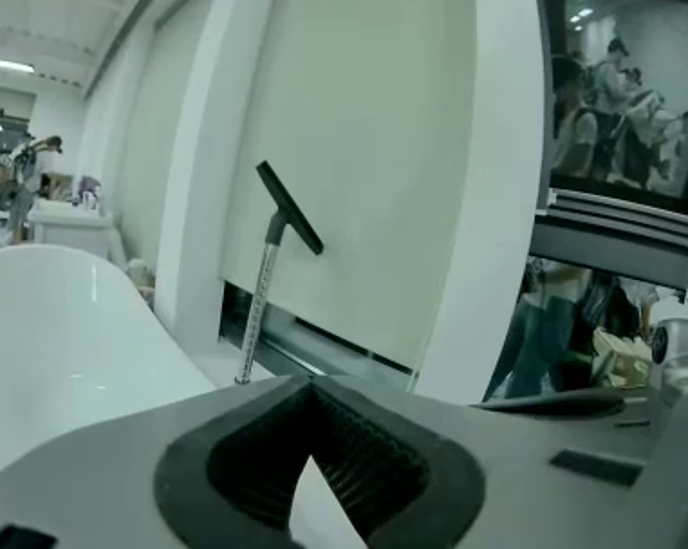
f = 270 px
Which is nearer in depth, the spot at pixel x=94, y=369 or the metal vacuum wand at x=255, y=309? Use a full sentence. In the depth comparison of the spot at pixel x=94, y=369 and the metal vacuum wand at x=255, y=309, the closer one is the metal vacuum wand at x=255, y=309.
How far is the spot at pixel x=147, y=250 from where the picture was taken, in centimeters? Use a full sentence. The spot at pixel x=147, y=250 sits 143.6 cm from the camera.
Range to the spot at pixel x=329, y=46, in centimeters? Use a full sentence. The estimated depth of the spot at pixel x=329, y=46 from the camera is 66.9 cm.
